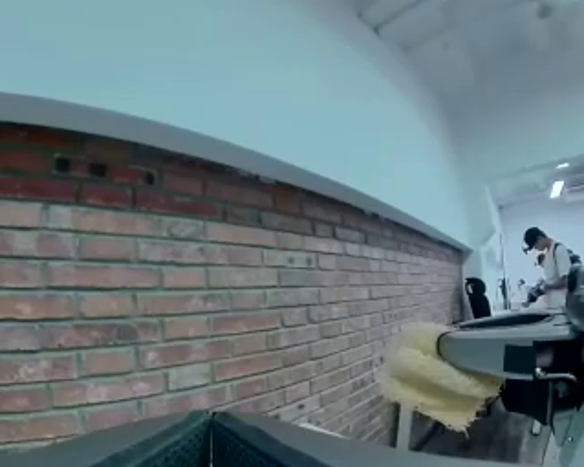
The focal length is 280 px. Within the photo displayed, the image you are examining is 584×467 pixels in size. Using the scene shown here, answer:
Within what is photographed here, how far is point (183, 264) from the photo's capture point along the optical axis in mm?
587

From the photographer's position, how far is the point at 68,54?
35.6cm

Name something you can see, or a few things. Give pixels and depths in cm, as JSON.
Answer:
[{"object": "scrubber", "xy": [434, 369], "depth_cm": 20.7}]

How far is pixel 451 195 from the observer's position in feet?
7.425

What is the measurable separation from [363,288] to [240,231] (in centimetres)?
64.6

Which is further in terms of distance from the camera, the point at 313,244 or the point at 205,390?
the point at 313,244

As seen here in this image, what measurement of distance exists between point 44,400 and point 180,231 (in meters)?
0.457

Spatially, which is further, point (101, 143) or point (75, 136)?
point (101, 143)

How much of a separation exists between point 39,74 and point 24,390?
1.855 feet

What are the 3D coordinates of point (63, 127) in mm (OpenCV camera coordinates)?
(-410, -223, 398)

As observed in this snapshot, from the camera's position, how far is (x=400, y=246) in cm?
154.8

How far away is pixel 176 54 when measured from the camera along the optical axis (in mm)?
537

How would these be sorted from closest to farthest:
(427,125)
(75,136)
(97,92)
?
(97,92)
(75,136)
(427,125)

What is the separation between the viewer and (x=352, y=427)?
97.4cm

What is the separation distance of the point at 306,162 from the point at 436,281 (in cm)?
169.0

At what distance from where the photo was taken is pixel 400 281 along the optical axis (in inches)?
57.86

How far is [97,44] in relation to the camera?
1.320ft

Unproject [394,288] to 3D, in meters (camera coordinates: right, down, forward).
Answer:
(0.521, 0.262, 1.405)
